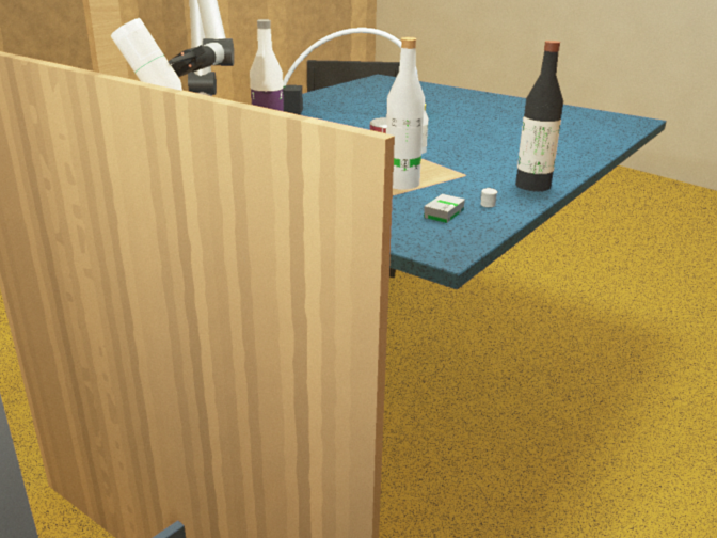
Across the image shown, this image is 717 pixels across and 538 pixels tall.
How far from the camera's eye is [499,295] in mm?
2880

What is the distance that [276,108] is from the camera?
5.320 ft

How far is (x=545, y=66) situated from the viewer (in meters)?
1.362

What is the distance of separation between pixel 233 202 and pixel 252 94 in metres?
0.693

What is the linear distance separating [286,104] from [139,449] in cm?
103.0

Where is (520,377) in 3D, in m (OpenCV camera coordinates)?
(0.557, 0.373, 2.358)

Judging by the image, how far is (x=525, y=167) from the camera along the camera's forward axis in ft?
4.730

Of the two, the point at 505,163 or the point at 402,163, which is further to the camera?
the point at 505,163

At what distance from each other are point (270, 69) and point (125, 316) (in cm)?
65.9

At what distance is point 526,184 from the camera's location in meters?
1.453

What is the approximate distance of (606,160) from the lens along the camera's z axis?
5.430ft

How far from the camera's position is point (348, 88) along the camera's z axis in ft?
7.666

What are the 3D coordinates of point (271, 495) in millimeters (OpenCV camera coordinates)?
(-154, 402, 1221)

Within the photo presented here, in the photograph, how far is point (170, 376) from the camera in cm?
128.4

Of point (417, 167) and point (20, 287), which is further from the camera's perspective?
point (20, 287)

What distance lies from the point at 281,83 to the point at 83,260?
616mm
